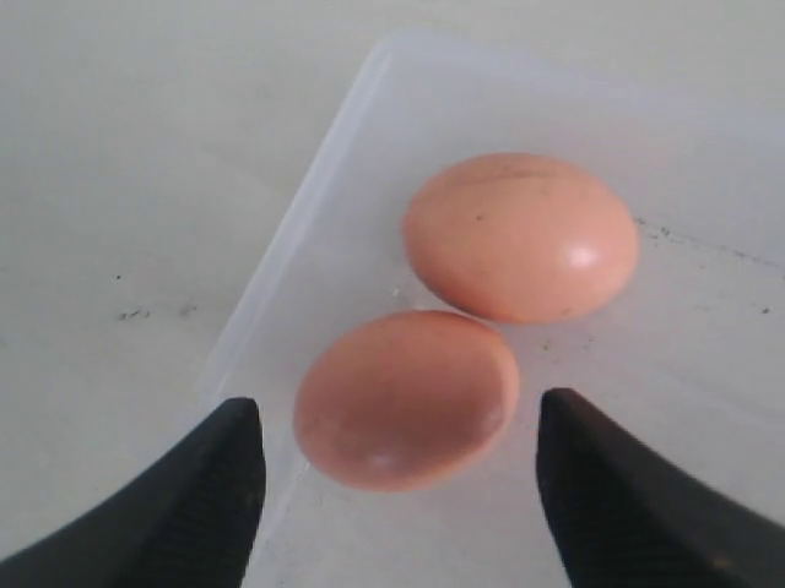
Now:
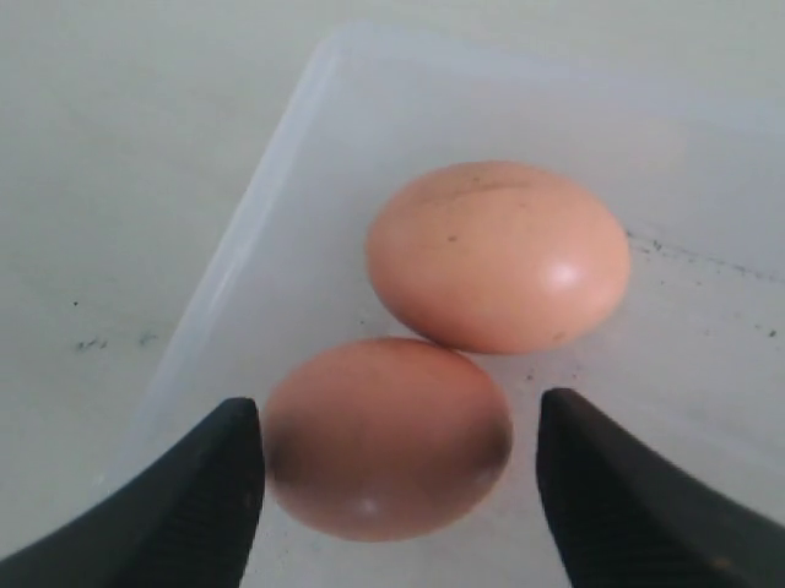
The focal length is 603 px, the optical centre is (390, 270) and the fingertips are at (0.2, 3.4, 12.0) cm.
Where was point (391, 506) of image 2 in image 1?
[407, 461]
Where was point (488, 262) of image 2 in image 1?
[512, 242]
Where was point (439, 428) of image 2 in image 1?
[458, 390]
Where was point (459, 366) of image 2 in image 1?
[480, 335]
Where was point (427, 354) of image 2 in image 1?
[451, 324]
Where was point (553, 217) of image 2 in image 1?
[571, 204]
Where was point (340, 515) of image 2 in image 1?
[361, 470]
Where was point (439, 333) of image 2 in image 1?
[465, 303]
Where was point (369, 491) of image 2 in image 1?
[390, 448]
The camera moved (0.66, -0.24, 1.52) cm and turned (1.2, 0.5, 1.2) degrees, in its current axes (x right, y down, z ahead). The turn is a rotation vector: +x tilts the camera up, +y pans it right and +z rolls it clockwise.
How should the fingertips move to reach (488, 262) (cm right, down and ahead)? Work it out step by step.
In image 1: (512, 242)
Lens distortion: small
With the camera's turn undone = (512, 242) rotated by (-1.2, -0.5, -1.2) degrees = (506, 252)
Parallax in x = 506 - 488 = 18 px
Pixels from centre = 506 - 390 = 116 px
Depth = (focal length × move right - pixels from centre × move ahead) / parallax = (603 × 0.66 - 116 × 1.52) / 18 = (397.98 - 176.32) / 18 = 221.66 / 18 = 12.3 cm
Right of the camera = (x - centre x) × depth / focal length = (488 - 390) × 12.3 / 603 = 2.0 cm
Down from the camera = (y - centre y) × depth / focal length = (262 - 270) × 12.3 / 603 = -0.2 cm
From the fingertips = (right, down, depth) - fingertips = (2.0, -0.2, 12.3) - (0.2, 3.4, 12.0) = (1.8, -3.6, 0.3) cm
If I closed now, would that point be between the fingertips? no
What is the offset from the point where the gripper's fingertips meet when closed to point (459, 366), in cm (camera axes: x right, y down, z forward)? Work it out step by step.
In image 1: (480, 335)
Lens distortion: small
With the camera's turn undone = (480, 335) rotated by (-1.2, -0.5, -1.2) degrees = (476, 346)
Parallax in y = 346 - 366 = -20 px
Pixels from centre = 346 - 270 = 76 px
Depth = (focal length × move down - pixels from centre × move ahead) / parallax = (603 × (-0.24) - 76 × 1.52) / (-20) = (-144.72 - 115.52) / (-20) = -260.24 / (-20) = 13.0 cm
Right of the camera = (x - centre x) × depth / focal length = (459 - 390) × 13.0 / 603 = 1.5 cm
Down from the camera = (y - centre y) × depth / focal length = (366 - 270) × 13.0 / 603 = 2.1 cm
From the fingertips = (right, down, depth) - fingertips = (1.5, 2.1, 13.0) - (0.2, 3.4, 12.0) = (1.3, -1.3, 1.0) cm
If I closed now, would that point be between the fingertips? maybe
